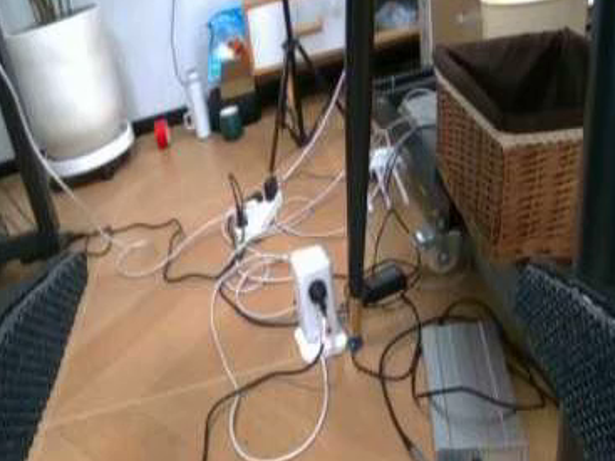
- depth from camera for point (151,255)
(in metres) Just the number.
= 1.61
- depth from camera for point (409,32)
(in metres) Just the number.
= 2.30
- depth from camera for point (394,150)
(in metres) Just the number.
= 1.56
- depth from camera for point (285,238)
(in metres) Just the number.
= 1.55
- depth from camera for point (19,41)
(in metres) Just the number.
= 1.96
